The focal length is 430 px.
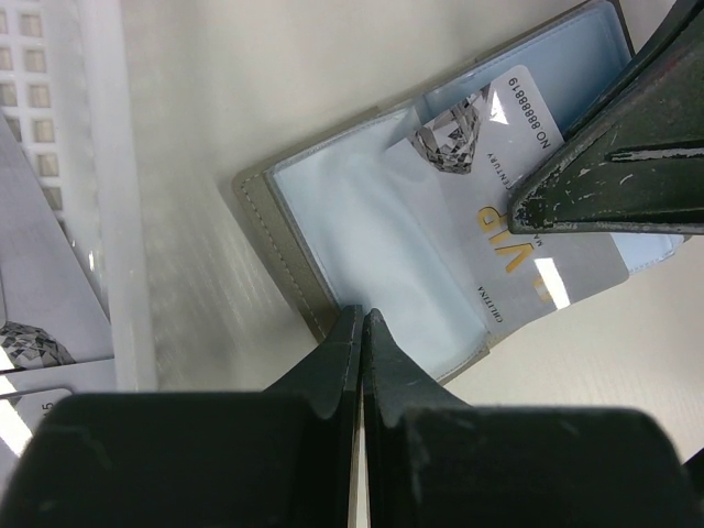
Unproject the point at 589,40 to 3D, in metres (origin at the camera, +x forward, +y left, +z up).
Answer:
(0.145, -0.079, 0.077)

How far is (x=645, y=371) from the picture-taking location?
0.669 ft

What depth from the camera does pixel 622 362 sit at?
199mm

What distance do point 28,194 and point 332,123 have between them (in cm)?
9.4

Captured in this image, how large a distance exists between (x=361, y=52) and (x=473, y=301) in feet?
0.322

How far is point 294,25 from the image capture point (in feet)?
0.471

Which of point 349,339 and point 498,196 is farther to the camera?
point 498,196

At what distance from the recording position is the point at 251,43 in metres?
0.140

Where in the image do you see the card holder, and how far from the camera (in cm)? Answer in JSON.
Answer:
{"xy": [363, 243], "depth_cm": 14.9}

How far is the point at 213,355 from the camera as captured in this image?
14.2 centimetres

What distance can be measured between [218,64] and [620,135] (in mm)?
126

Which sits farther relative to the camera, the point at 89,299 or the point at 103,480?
the point at 89,299

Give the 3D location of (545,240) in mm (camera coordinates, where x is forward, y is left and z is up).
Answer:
(147, -64, 8)

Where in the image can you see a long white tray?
(109, 220)

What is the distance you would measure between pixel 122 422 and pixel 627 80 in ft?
0.510

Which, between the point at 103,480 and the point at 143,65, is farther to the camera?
the point at 143,65

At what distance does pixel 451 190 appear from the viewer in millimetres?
148

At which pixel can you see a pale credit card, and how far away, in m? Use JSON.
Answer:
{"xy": [502, 235], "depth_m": 0.149}

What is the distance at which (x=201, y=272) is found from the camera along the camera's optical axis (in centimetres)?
13.9

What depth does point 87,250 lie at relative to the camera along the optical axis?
125 mm
